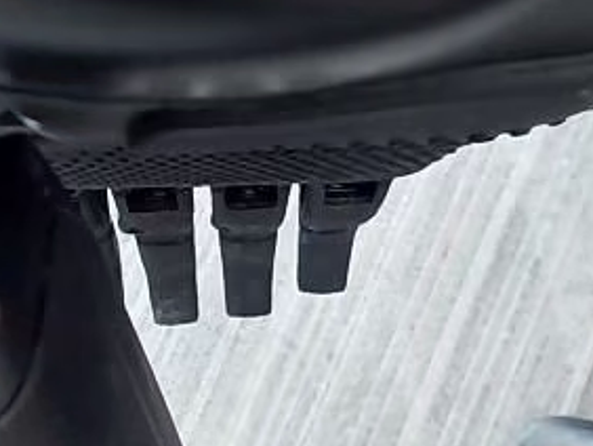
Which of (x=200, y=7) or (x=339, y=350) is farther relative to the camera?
(x=339, y=350)

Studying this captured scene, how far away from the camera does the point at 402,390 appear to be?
0.596 meters

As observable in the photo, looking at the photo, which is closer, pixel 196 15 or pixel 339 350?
pixel 196 15

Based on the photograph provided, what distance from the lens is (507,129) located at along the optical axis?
8.0 centimetres

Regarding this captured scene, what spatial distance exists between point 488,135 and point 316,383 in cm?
54.7

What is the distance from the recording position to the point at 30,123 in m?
0.065

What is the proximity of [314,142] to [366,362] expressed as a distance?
546mm

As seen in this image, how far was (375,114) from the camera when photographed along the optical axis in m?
0.073

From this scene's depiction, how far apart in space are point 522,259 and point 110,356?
0.579 meters

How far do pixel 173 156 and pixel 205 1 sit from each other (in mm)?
30

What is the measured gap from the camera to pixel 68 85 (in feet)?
0.195

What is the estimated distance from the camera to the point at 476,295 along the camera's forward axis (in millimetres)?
605

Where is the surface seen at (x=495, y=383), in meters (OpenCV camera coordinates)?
(0.174, 0.144, 0.592)

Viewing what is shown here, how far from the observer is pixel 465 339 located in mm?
600

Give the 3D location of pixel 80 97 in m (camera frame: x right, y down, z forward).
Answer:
(-0.022, -0.013, 0.062)

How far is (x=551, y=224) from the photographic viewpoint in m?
0.607

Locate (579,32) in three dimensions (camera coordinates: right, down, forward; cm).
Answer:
(2.7, -1.8, 6.5)

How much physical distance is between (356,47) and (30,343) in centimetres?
4.2

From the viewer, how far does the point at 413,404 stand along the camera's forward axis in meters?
0.593

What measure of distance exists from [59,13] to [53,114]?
0.015 metres
